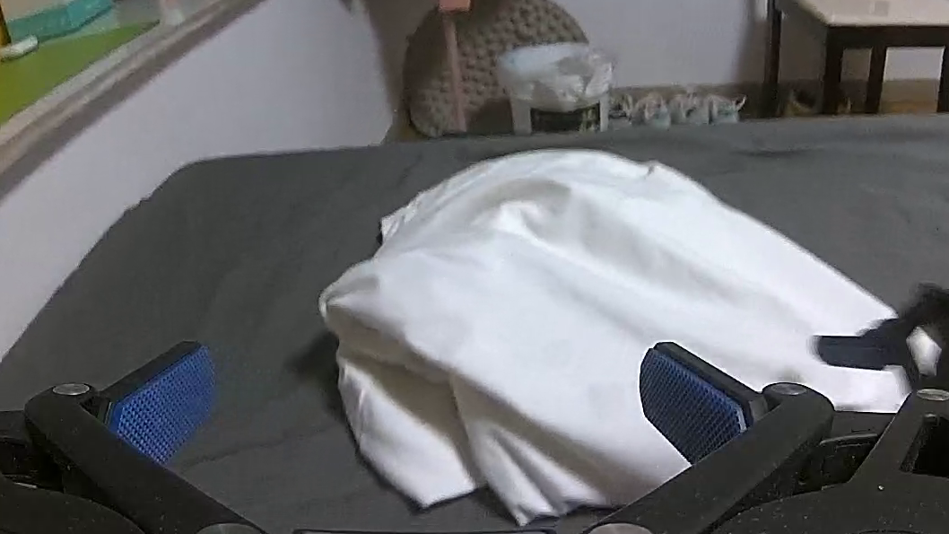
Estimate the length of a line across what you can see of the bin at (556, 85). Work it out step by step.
Actual size ≈ 24.1 cm
Edges: (503, 90), (611, 85)
Size in pixels = sqrt((611 - 503)^2 + (90 - 85)^2) = 108 px
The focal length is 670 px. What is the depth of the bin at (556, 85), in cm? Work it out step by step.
Distance = focal length * actual size / size in pixels = 670 * 24.1 / 108 = 149.5 cm
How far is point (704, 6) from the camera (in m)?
1.619
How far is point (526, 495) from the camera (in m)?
0.304
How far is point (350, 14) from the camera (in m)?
1.477
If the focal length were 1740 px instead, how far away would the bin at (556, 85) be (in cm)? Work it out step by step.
Distance = focal length * actual size / size in pixels = 1740 * 24.1 / 108 = 388.3 cm
